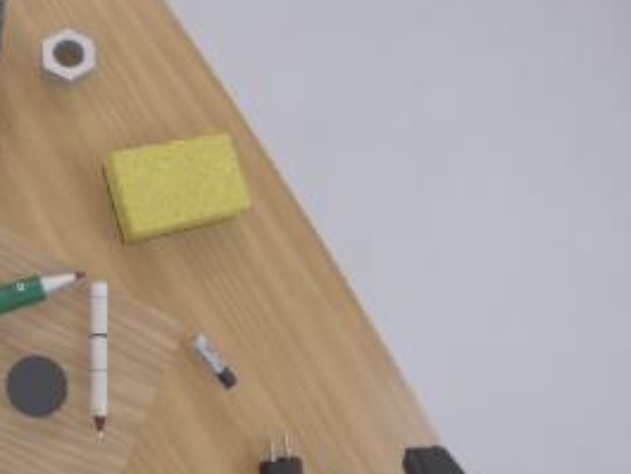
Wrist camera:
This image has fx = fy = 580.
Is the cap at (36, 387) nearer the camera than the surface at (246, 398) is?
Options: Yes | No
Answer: Yes
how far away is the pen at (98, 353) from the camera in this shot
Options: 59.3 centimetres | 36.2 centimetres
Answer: 36.2 centimetres
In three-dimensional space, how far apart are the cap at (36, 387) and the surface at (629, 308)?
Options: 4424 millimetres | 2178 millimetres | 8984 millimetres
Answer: 2178 millimetres
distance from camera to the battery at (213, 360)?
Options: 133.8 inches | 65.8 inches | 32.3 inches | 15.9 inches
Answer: 15.9 inches
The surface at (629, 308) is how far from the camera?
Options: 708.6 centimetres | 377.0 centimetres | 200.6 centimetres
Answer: 200.6 centimetres
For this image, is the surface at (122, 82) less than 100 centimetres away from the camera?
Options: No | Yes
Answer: Yes
